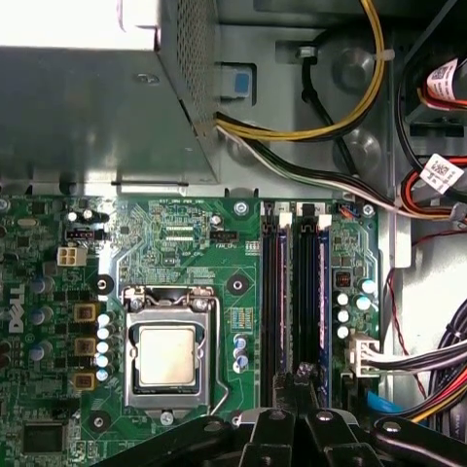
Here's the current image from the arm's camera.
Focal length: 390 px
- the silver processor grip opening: 3.1 cm
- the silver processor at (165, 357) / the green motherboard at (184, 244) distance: 6.2 cm
